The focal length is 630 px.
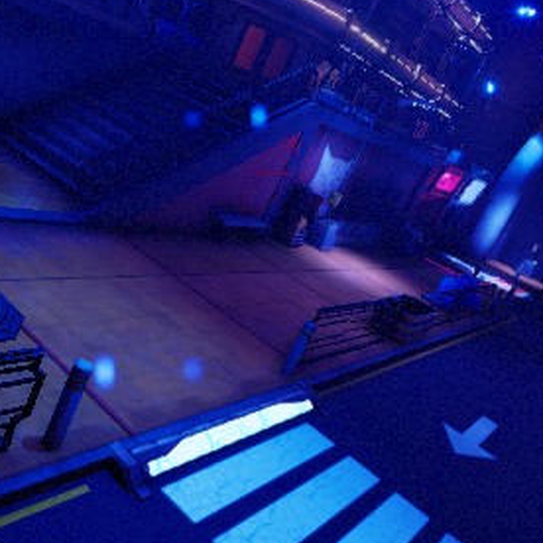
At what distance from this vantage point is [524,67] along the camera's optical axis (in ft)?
144

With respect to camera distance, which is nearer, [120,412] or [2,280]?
[120,412]

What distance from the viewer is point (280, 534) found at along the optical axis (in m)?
7.85

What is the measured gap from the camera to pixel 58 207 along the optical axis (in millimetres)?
14139

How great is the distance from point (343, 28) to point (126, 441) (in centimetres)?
2498

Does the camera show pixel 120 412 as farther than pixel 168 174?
No

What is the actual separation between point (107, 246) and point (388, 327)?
721 centimetres

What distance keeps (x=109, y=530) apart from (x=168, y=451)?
147 cm

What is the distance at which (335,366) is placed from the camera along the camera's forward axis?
1317 cm

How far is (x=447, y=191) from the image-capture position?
34.3 m

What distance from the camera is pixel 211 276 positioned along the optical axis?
14.9m

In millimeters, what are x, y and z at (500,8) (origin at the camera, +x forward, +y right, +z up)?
(44390, 15417, 18246)

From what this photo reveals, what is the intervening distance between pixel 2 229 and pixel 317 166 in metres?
12.8

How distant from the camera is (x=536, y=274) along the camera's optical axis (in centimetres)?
4511

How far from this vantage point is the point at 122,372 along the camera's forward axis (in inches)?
357

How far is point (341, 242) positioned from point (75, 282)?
15901 millimetres

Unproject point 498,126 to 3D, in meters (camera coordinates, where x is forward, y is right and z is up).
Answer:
(44.88, 15.21, 10.14)

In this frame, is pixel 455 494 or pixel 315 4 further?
pixel 315 4

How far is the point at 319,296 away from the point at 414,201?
15.3m

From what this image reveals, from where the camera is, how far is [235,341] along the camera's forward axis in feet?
39.4

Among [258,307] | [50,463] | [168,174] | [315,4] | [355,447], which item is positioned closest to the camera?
[50,463]

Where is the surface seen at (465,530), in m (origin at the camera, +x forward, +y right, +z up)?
(10.05, 2.76, -3.76)

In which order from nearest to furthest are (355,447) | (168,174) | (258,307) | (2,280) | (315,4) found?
1. (2,280)
2. (355,447)
3. (258,307)
4. (168,174)
5. (315,4)
